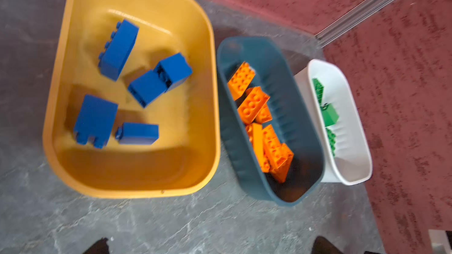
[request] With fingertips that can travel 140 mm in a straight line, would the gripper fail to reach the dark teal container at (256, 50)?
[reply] Yes
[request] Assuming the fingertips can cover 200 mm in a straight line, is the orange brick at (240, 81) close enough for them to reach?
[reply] No
